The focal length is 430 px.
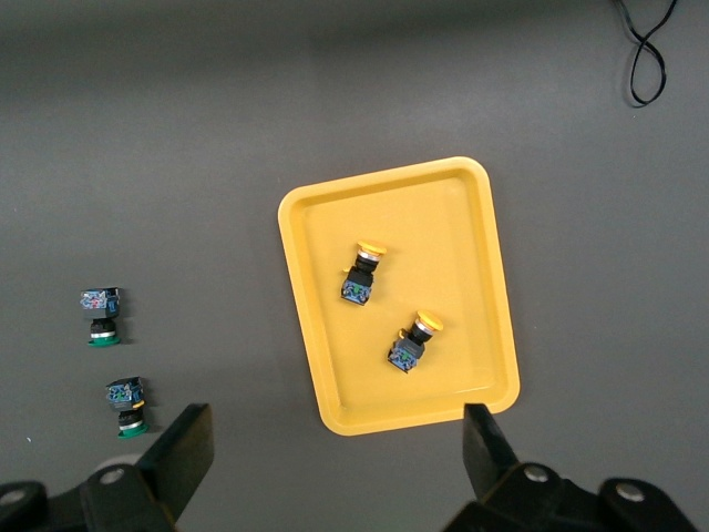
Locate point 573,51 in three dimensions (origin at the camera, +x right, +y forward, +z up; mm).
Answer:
(264, 520, 265)

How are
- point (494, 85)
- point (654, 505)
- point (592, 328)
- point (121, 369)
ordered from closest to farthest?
point (654, 505) < point (494, 85) < point (592, 328) < point (121, 369)

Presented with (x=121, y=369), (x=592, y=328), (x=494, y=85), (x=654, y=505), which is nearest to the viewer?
(x=654, y=505)

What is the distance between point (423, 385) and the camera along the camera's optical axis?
58.8cm

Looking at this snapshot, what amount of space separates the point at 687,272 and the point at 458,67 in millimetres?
394

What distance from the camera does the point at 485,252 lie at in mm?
544

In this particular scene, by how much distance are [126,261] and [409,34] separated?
0.479 m

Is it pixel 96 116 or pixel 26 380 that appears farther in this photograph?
pixel 26 380

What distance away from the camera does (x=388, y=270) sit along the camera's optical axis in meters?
0.569

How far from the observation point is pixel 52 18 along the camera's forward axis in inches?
21.71

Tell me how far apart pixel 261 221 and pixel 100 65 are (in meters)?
0.292

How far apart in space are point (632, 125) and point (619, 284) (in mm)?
200

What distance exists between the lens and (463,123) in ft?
1.768

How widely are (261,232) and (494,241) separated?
301 mm

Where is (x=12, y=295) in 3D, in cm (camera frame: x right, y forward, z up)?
(-49.3, 60.7, -4.0)

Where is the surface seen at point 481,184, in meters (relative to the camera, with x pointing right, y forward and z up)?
(0.151, 0.523, 0.101)

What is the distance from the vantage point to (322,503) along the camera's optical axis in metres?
0.623

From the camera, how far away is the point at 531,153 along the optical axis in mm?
539

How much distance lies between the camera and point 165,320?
1.965 ft

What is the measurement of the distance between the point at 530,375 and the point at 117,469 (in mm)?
562

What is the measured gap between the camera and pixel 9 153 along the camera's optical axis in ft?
1.900

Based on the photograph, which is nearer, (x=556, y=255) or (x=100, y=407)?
(x=556, y=255)
